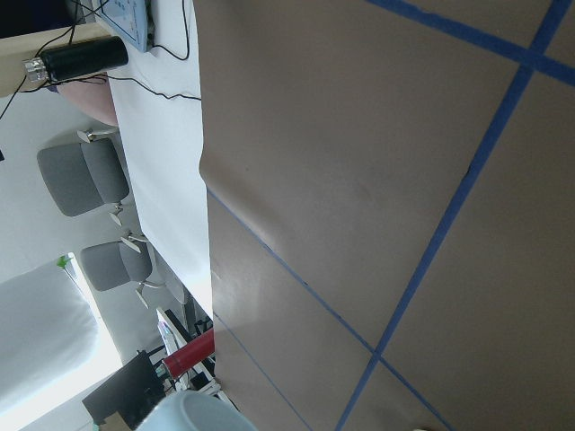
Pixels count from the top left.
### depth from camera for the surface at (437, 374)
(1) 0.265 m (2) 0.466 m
(2)

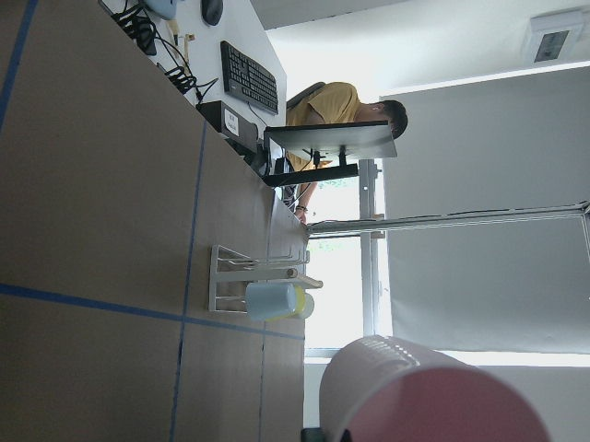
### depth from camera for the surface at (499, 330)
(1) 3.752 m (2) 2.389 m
(2)

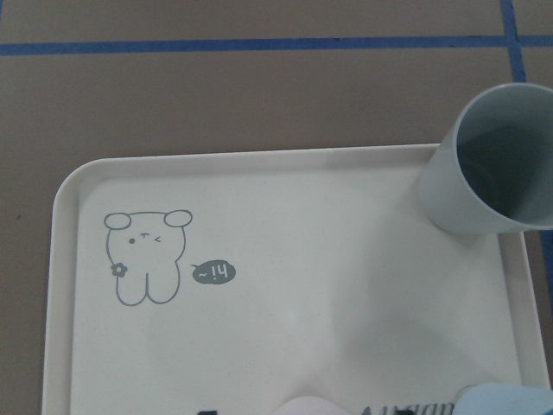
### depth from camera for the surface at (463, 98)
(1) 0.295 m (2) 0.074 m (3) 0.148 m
(1)

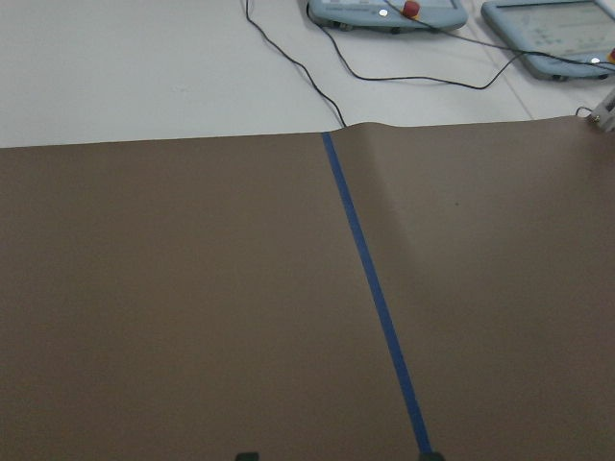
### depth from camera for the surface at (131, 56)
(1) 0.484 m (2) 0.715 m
(2)

